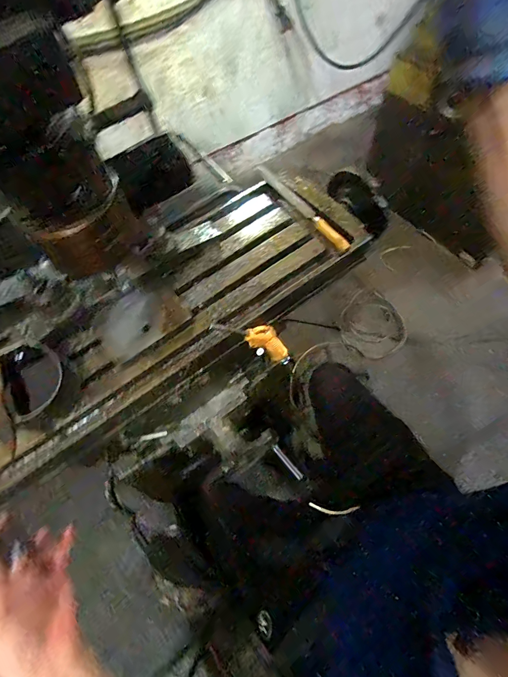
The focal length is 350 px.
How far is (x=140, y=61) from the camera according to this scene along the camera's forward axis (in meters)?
1.387

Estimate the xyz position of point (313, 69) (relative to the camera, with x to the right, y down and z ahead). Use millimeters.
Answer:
(265, -1206, 1588)

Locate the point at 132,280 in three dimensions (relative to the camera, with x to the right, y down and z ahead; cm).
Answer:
(-18.6, -8.8, 54.4)

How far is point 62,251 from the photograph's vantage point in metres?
0.498

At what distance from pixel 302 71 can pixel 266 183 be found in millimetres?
1288

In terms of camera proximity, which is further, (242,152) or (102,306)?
(242,152)

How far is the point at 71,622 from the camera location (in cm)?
33.1

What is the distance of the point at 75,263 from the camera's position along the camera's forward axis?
50.8 cm

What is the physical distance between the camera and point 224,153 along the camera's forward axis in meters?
1.911

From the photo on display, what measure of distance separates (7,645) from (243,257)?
0.541 meters

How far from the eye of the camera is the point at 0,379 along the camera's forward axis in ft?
1.502

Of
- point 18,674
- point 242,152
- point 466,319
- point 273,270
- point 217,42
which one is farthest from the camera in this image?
point 242,152

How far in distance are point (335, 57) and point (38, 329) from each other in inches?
68.42

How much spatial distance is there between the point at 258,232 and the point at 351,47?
4.404 ft

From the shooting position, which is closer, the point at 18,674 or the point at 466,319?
the point at 18,674

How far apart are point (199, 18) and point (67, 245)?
1470mm

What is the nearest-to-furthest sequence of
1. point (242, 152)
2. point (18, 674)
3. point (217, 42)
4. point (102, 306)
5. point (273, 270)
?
point (18, 674), point (102, 306), point (273, 270), point (217, 42), point (242, 152)

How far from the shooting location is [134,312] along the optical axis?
0.555 m

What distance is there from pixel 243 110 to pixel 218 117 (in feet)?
0.416

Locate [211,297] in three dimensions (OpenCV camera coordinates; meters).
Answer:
(-0.069, -0.066, 0.568)

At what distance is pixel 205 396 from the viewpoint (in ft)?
2.177

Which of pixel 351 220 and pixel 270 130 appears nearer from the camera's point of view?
pixel 351 220

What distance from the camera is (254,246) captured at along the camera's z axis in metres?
0.626
